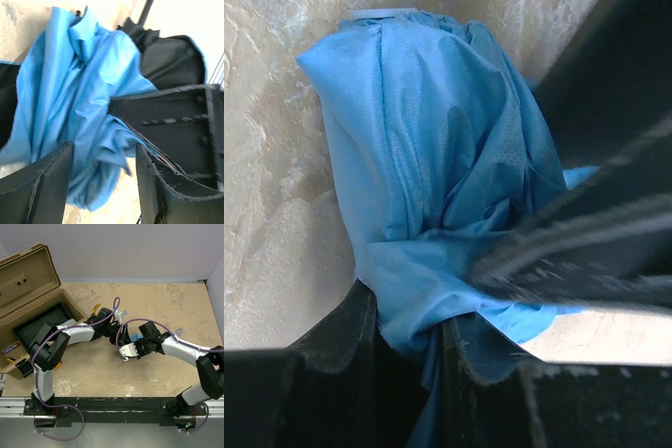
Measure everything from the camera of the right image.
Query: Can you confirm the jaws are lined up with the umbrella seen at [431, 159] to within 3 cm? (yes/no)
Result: no
